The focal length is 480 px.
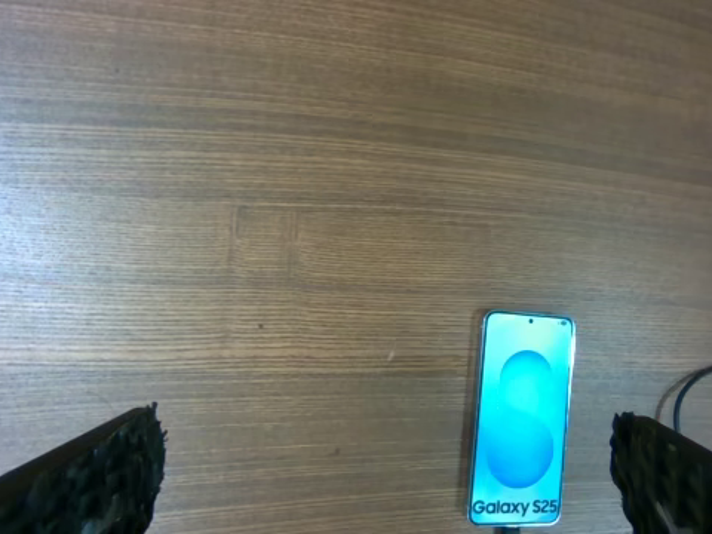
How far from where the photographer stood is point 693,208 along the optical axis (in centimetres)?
36.6

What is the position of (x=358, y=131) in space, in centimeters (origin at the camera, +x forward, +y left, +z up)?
(32.3, -0.2, 9.1)

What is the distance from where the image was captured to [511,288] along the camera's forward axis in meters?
0.336

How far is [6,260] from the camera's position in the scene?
285 mm

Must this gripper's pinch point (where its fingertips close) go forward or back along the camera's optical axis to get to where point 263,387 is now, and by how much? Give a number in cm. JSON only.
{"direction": "forward", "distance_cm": 20.9}

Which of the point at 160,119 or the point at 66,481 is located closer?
the point at 66,481

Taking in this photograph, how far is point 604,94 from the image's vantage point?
1.170 feet

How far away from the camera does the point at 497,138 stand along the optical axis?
13.36 inches

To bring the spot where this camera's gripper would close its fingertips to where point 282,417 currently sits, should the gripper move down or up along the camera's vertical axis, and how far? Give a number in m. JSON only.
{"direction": "down", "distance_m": 0.060}

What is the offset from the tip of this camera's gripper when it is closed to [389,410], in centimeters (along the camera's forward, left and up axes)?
(22.2, -1.5, -6.1)

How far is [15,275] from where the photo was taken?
0.936 feet

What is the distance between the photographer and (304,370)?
1.014 ft

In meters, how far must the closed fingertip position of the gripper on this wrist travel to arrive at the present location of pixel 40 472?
0.057

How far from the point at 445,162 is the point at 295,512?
0.250m

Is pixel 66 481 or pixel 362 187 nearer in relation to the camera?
pixel 66 481

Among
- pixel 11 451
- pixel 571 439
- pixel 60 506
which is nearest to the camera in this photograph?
pixel 60 506

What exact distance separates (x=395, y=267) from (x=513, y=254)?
0.089 meters

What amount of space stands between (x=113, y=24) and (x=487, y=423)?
0.346 metres

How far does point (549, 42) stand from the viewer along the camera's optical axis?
1.150 ft

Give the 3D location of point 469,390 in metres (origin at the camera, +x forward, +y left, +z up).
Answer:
(0.327, -0.079, -0.086)

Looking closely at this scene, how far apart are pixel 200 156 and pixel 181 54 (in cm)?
6.5

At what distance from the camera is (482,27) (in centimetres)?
34.2

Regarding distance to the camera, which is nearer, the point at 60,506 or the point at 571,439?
the point at 60,506

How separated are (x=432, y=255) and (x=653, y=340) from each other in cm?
19.2

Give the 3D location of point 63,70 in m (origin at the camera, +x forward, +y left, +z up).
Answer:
(0.295, 0.171, 0.115)

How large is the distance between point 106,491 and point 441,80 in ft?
1.049

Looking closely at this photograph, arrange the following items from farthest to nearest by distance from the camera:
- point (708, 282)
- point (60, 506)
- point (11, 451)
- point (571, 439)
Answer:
point (708, 282)
point (571, 439)
point (11, 451)
point (60, 506)
